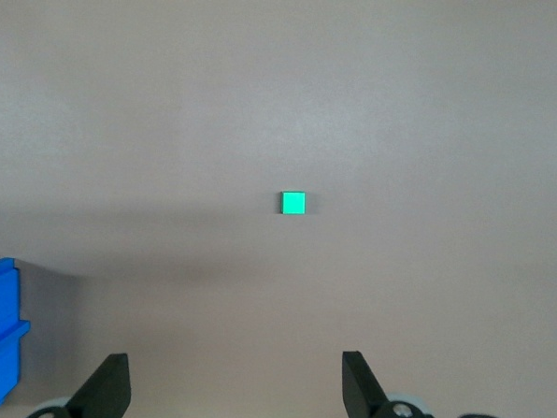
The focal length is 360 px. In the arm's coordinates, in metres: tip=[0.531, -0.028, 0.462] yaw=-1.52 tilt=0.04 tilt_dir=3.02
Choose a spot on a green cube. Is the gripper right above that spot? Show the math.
Green cube: pixel (294, 203)
Where the gripper would land: (253, 217)
Offset right in the image ≈ 0.069 m
Offset up in the image ≈ 0.026 m
Image right, in the arm's axes = (cos(yaw), sin(yaw)) = (cos(-1.52), sin(-1.52)) = (0.051, -0.999)
Image up, in the arm's axes = (-sin(yaw), cos(yaw)) = (0.999, 0.051)
Move = offset right * image right + offset up * image up = 0.069 * (0.051, -0.999) + 0.026 * (0.999, 0.051) = (0.029, -0.068) m
Goal = tip + move = (0.531, -0.028) + (0.029, -0.068) = (0.560, -0.096) m
Distance to move = sqrt(0.029^2 + (-0.068)^2) = 0.074 m
Lined up (within 0.02 m)? 0.074 >= 0.02, so no
